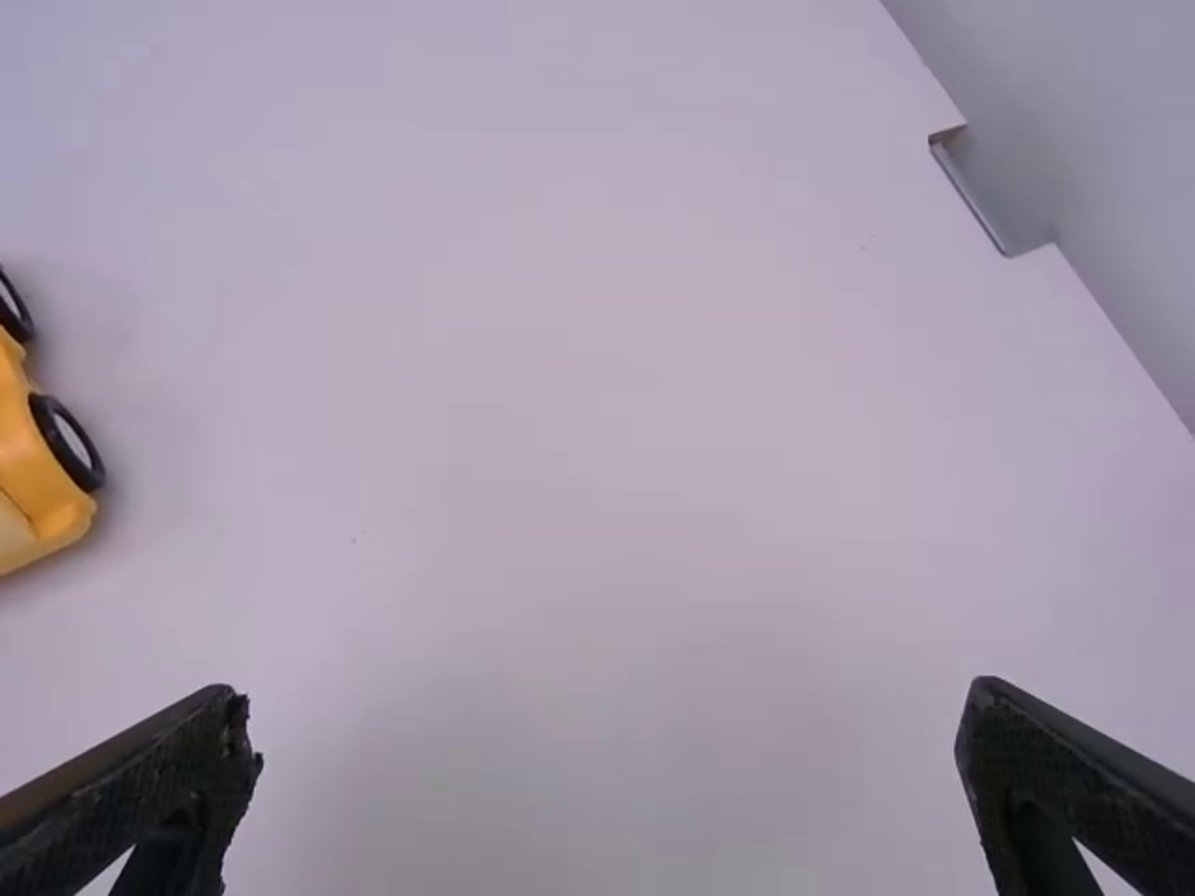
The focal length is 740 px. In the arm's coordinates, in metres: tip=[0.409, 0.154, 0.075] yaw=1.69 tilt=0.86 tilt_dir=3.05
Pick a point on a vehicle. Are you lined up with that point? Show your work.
Vehicle: pixel (51, 467)
Spot straight below the gripper: (508, 738)
Error right in the picture ≈ -0.112 m
Error up in the picture ≈ 0.059 m
Picture right, in the arm's axes = (cos(yaw), sin(yaw)) = (cos(1.69), sin(1.69)) = (-0.119, 0.993)
Picture up, in the arm's axes = (-sin(yaw), cos(yaw)) = (-0.993, -0.119)
Move = error right · picture right + error up · picture up = -0.112 · (-0.119, 0.993) + 0.059 · (-0.993, -0.119) = (-0.045, -0.118) m
Target = tip + move = (0.409, 0.154) + (-0.045, -0.118) = (0.364, 0.036) m
Length of the move = √((-0.045)² + (-0.118)²) = 0.126 m
Lined up (within 0.02 m)? 0.126 ≥ 0.02, so no
